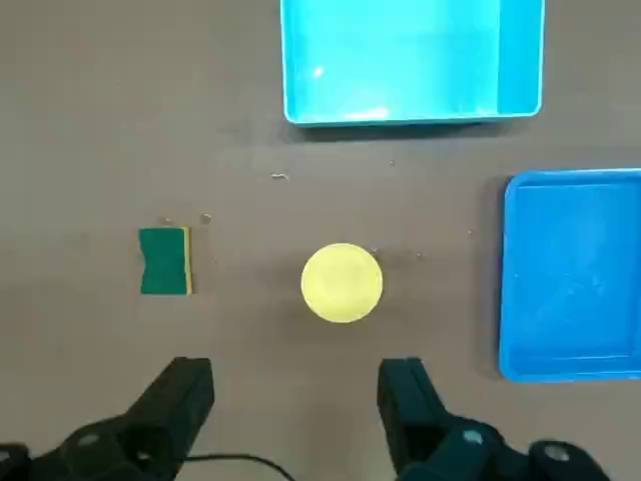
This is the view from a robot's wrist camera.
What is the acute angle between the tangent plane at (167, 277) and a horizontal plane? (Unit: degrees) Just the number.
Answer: 1
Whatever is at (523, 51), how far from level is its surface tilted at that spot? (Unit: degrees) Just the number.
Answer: 86
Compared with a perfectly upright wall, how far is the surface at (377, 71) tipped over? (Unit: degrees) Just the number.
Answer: 90
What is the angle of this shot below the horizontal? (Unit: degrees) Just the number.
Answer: 82
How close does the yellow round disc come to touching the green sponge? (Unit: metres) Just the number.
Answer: 0.177
